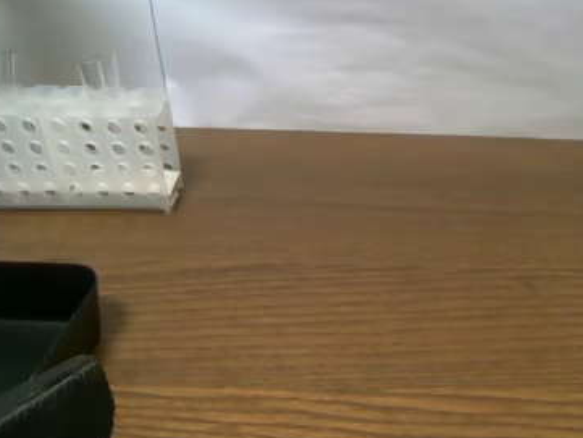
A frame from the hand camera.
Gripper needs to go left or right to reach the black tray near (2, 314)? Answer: left
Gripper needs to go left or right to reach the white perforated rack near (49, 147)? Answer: left
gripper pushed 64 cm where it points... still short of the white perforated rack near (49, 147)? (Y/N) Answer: N
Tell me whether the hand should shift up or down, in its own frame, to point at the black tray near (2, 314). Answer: down
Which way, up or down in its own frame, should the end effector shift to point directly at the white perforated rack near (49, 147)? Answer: down
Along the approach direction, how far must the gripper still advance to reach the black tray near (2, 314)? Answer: 7.7 in
